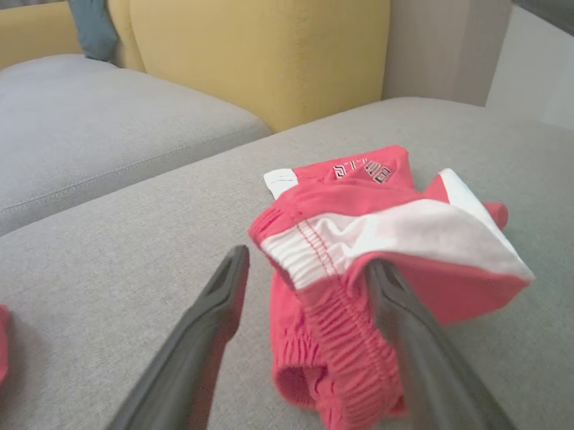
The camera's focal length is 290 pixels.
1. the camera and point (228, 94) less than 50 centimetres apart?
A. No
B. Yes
A. No
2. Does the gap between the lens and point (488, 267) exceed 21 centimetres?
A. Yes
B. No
B. No
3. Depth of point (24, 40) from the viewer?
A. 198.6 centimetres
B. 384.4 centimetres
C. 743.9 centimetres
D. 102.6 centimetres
A. 198.6 centimetres
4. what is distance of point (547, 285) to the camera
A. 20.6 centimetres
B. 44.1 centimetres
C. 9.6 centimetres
A. 20.6 centimetres
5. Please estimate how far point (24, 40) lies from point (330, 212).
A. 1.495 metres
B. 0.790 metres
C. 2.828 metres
C. 2.828 metres
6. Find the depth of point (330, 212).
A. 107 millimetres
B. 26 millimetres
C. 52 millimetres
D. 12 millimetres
A. 107 millimetres
